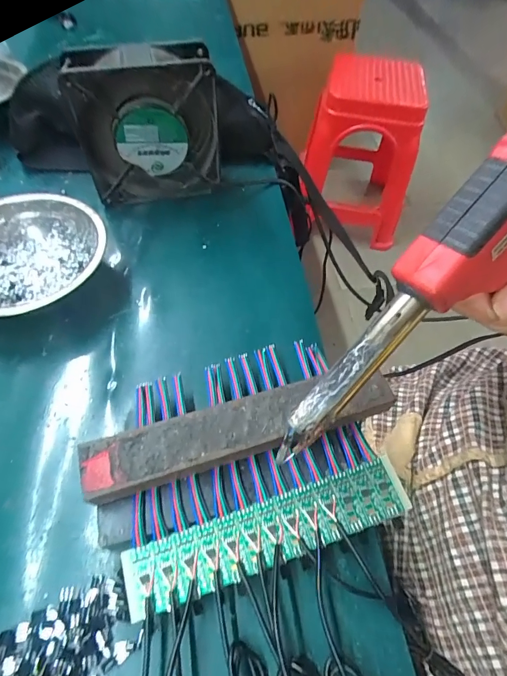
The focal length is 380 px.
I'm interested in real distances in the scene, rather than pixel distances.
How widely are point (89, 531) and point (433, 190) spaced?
1661mm

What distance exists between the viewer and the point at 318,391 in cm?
18.9

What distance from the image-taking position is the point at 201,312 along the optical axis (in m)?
0.310

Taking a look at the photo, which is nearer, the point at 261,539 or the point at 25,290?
the point at 261,539

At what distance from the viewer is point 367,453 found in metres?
0.240

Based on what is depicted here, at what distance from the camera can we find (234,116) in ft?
1.319

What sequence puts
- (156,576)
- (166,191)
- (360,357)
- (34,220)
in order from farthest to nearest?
(166,191) → (34,220) → (156,576) → (360,357)

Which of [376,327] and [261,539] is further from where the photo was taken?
[261,539]

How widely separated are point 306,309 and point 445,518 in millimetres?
188

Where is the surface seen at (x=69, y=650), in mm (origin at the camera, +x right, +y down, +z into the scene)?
(-92, 157, 191)

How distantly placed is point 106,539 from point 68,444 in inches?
2.77

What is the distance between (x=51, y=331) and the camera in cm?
29.8

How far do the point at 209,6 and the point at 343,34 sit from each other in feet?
2.632

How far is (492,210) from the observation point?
16.0 centimetres

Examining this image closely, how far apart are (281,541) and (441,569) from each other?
0.144m

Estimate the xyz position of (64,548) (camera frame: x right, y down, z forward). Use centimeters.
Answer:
(-10.9, 12.1, 22.0)

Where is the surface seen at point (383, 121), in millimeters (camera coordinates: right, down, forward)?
(357, -594, 1047)

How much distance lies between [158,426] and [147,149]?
9.69 inches

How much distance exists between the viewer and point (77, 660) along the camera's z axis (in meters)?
0.189

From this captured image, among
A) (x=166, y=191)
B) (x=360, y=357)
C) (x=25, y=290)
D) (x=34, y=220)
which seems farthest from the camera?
(x=166, y=191)

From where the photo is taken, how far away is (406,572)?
0.284m

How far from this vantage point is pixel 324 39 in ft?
3.935

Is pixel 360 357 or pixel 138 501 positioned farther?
pixel 138 501
